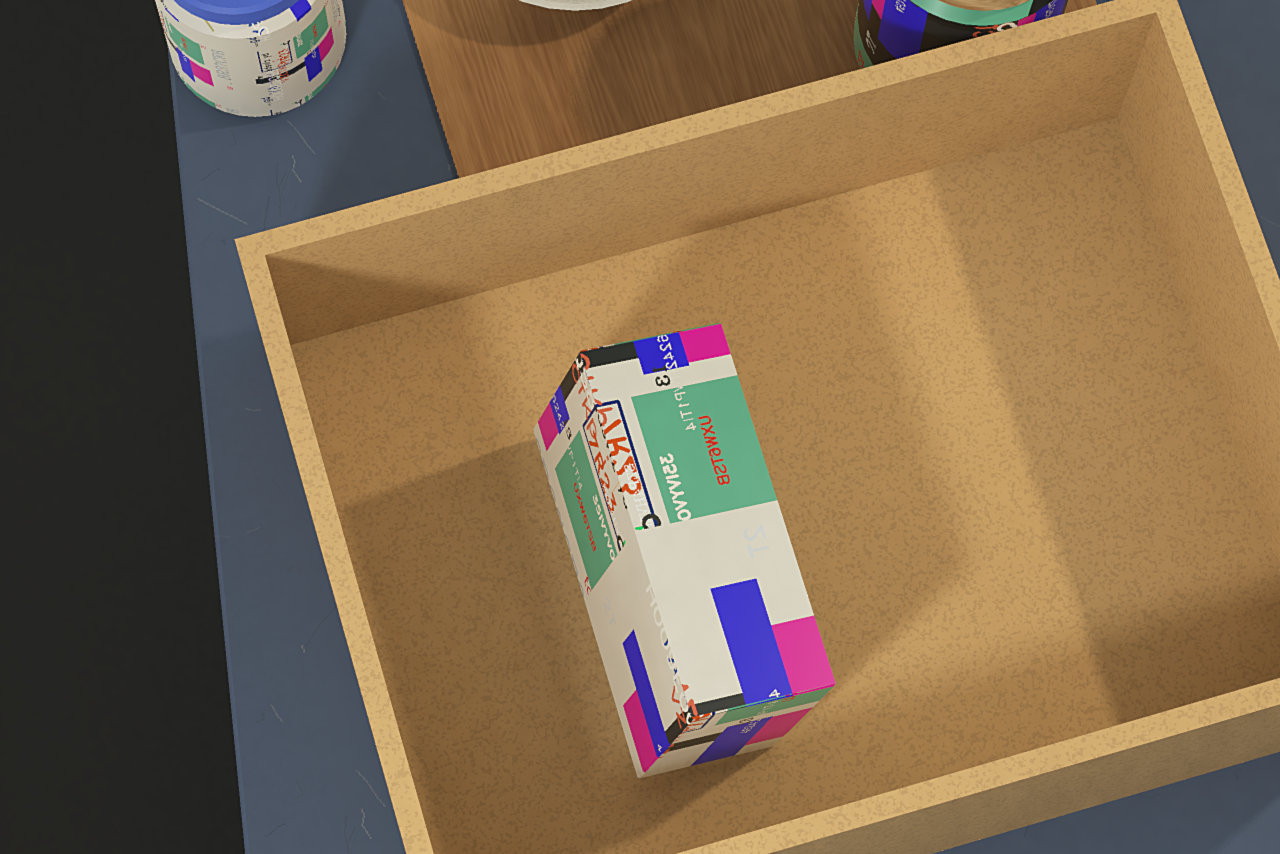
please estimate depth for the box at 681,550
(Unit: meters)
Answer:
1.46 m
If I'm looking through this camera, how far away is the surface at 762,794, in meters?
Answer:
1.53 m
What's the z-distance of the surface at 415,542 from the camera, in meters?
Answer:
1.56 m
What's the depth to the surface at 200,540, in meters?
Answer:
2.27 m
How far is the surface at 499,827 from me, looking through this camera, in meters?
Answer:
1.53 m
